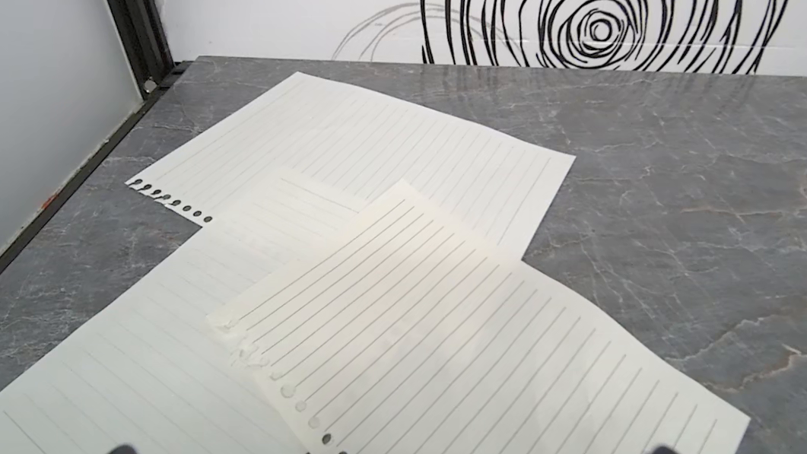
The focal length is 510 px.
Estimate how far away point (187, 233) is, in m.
0.306
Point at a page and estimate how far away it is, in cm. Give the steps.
Pixel: (340, 132)
Edges: (190, 141), (560, 183)
Apparent span = sqrt((560 - 190)^2 + (183 - 141)^2) = 372 px
Physical span ≈ 26.3 cm
Distance = focal length * physical span / apparent span = 510 * 26.3 / 372 = 36.1 cm
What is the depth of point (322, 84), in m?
0.438
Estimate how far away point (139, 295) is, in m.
0.271
